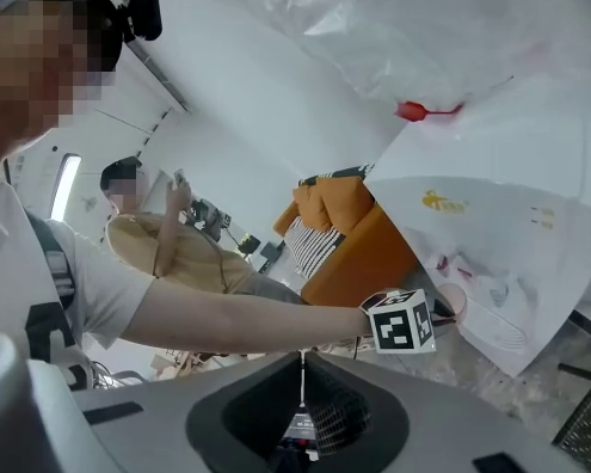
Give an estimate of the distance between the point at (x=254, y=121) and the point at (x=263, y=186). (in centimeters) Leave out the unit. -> 145
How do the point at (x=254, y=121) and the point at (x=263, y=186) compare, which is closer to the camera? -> point at (x=254, y=121)
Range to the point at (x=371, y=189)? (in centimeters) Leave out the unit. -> 28
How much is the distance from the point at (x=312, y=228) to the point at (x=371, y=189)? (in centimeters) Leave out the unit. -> 136
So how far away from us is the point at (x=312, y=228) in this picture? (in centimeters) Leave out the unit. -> 163
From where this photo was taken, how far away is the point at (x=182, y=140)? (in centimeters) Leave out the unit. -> 256
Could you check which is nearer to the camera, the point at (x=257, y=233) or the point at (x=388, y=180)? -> point at (x=388, y=180)
